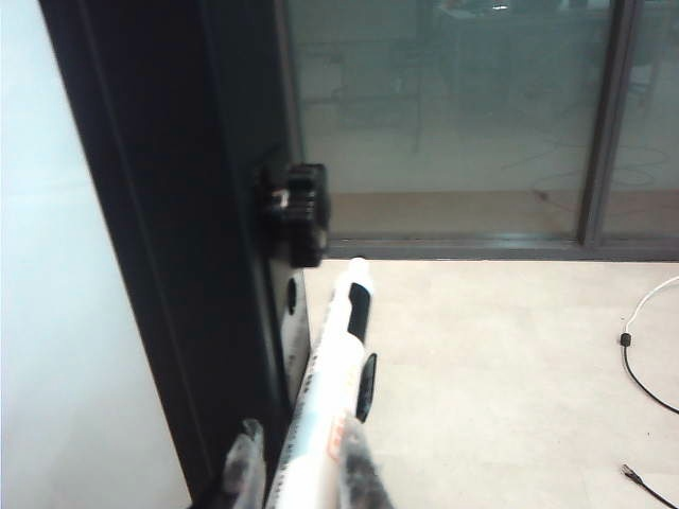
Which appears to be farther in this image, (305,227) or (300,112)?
(300,112)

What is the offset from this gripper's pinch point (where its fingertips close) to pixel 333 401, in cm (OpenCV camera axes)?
(0.6, 0.0, 2.5)

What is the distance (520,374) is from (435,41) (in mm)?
994

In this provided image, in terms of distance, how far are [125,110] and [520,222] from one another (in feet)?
5.829

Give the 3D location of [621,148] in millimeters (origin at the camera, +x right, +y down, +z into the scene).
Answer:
(884, -334, 1557)

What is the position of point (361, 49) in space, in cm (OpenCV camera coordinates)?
(4.8, -62.7, 148.9)

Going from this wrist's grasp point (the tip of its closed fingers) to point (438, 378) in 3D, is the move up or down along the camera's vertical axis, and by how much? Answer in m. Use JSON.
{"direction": "down", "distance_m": 0.293}

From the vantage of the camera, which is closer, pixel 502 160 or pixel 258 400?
pixel 258 400

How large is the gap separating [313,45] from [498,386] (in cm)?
113.0

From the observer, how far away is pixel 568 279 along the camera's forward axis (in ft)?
5.451

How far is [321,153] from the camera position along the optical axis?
166.8cm

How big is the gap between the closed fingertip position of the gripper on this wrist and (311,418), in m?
0.019

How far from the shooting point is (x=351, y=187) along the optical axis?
5.647 ft

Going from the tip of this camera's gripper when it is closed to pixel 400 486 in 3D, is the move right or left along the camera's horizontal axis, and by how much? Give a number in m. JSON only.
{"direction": "right", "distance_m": 0.124}

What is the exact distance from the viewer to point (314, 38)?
1.487 meters

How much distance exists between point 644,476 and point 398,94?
1201 millimetres

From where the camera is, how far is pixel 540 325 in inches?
57.24

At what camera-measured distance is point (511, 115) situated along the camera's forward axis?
1548 millimetres

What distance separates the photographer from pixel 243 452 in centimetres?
8.8

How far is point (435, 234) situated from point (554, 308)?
18.88 inches

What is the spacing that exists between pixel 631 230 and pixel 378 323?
967mm

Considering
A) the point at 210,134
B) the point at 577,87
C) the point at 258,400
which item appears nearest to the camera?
the point at 210,134

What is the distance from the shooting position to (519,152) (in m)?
1.606

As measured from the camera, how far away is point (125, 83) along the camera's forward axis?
0.081 m

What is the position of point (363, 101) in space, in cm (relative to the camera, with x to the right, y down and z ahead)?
(5.8, -49.2, 156.6)

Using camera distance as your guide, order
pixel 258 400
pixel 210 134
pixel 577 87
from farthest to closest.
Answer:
pixel 577 87 → pixel 258 400 → pixel 210 134
